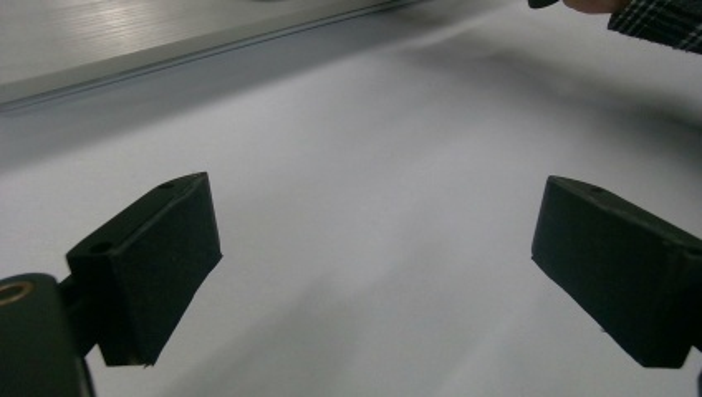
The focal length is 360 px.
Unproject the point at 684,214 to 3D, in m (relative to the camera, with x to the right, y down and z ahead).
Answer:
(0.181, 0.009, 0.192)

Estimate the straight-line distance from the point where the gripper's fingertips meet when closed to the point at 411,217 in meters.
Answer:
0.057

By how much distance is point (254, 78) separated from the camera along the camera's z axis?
221 millimetres

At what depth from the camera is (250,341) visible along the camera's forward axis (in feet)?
0.400

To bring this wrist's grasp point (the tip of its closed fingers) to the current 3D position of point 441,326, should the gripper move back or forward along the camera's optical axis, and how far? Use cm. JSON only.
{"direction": "forward", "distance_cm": 2.2}

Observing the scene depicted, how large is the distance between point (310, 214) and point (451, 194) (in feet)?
0.233

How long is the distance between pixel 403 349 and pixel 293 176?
9.2cm

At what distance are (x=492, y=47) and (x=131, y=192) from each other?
27.4 cm

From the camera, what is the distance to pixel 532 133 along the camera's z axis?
221 mm

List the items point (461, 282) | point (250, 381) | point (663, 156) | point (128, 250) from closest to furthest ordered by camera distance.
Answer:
point (128, 250) → point (250, 381) → point (461, 282) → point (663, 156)

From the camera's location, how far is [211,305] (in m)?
0.128

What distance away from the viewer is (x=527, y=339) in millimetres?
135

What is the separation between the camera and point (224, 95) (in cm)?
20.7

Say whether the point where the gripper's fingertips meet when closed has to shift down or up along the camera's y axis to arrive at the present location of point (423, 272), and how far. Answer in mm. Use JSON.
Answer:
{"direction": "down", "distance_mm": 24}

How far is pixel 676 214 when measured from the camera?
19.1 cm

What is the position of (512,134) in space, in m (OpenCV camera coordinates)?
(0.099, -0.038, 0.217)

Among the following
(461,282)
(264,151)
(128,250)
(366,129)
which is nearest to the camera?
(128,250)

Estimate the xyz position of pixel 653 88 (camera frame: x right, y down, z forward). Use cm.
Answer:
(23.6, -8.5, 27.6)

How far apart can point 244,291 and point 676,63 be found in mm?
392

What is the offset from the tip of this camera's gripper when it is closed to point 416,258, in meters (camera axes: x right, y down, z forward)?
(0.018, 0.019, 0.040)

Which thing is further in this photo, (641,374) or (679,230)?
(641,374)

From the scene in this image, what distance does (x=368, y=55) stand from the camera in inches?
10.00

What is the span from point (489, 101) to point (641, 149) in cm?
9.9

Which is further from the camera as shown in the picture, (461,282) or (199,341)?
(461,282)

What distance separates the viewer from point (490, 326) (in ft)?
0.449

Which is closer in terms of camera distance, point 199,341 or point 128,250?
point 128,250

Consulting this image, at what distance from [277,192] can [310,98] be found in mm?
76
